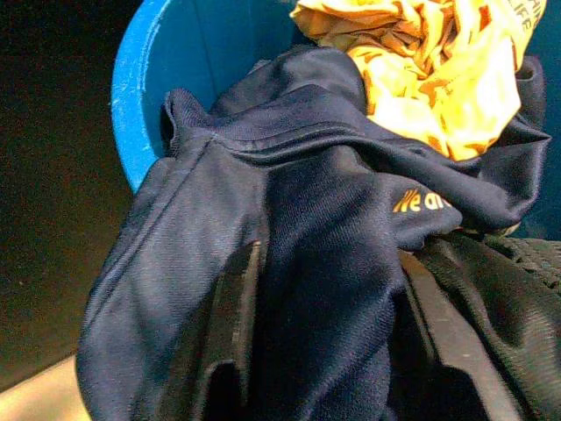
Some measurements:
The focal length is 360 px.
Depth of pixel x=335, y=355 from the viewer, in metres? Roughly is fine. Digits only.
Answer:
0.07
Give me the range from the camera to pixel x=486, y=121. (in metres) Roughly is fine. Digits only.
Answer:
0.19
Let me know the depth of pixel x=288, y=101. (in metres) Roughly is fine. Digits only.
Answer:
0.17
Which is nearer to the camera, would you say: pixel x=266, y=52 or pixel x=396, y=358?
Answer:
pixel x=396, y=358
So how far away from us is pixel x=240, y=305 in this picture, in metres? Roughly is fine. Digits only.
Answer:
0.08
